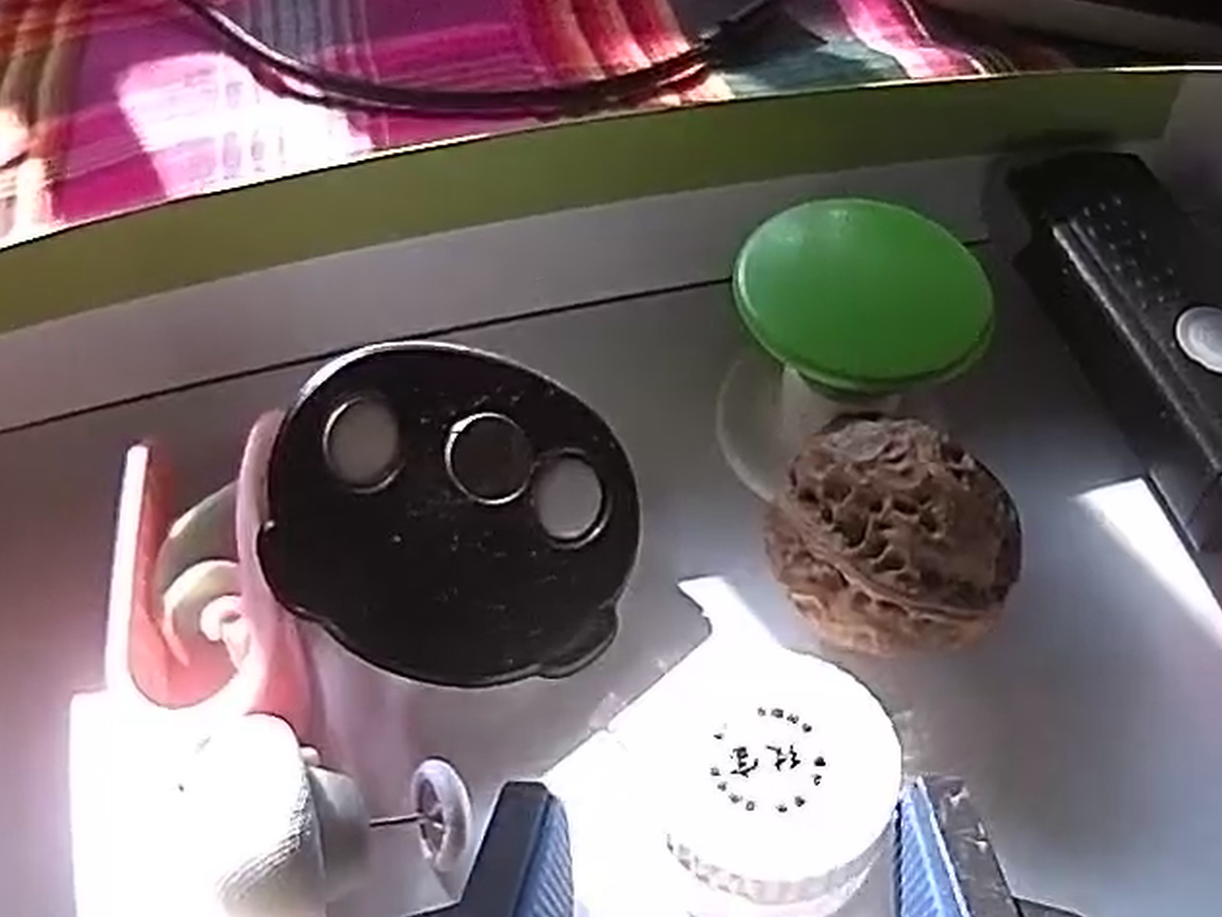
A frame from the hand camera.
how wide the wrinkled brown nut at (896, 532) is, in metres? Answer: 0.030 metres.
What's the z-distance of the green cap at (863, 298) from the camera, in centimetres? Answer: 14.7 centimetres.
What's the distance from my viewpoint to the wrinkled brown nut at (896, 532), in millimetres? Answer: 134 millimetres.
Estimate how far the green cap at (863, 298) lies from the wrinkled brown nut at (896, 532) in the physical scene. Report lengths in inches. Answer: 1.3 inches.
